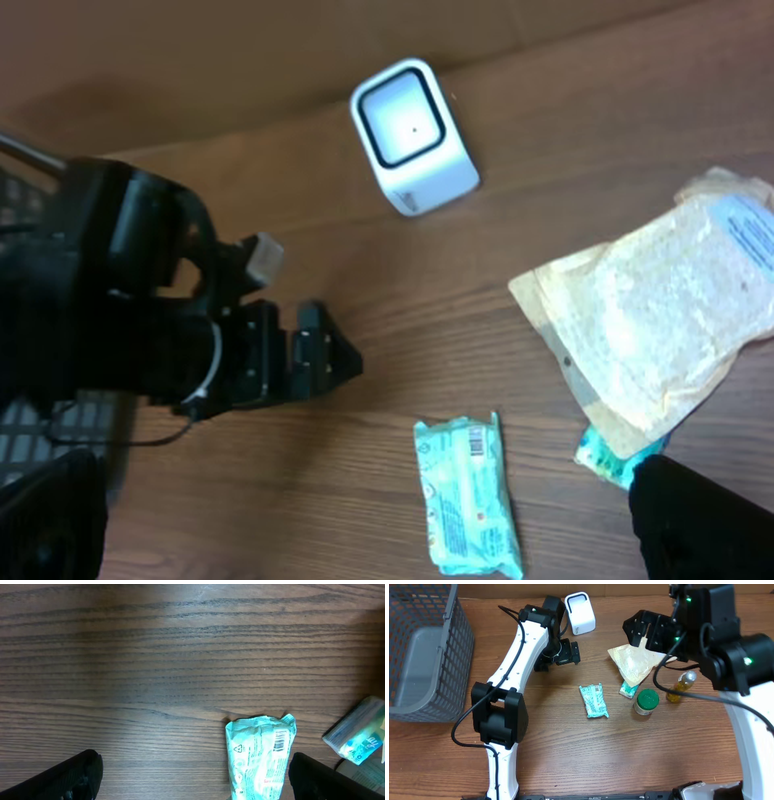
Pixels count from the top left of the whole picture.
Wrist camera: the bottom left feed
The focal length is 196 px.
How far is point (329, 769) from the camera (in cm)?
7.4
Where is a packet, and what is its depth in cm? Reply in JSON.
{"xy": [259, 755], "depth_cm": 20.6}
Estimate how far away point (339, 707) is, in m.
0.228
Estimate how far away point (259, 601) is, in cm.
16.1
